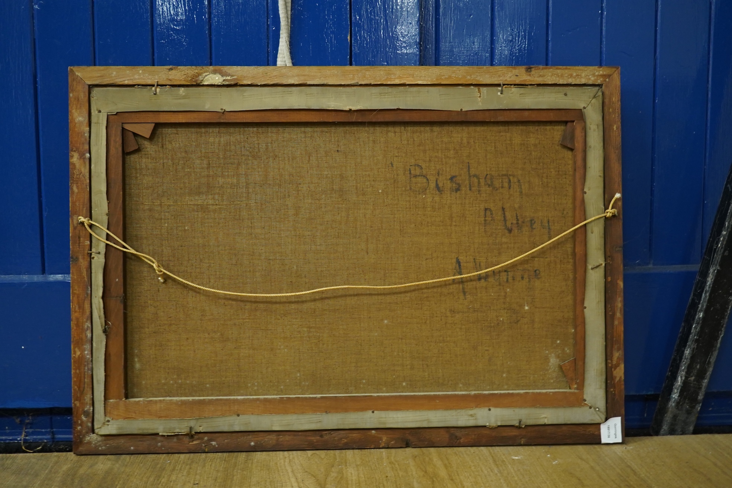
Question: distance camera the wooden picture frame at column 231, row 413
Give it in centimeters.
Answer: 88.1 centimetres

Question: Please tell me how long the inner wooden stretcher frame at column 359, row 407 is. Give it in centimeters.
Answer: 68.5 centimetres

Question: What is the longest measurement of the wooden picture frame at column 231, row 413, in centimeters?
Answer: 71.0 centimetres

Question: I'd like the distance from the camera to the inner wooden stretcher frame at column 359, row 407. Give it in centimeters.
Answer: 89.0 centimetres

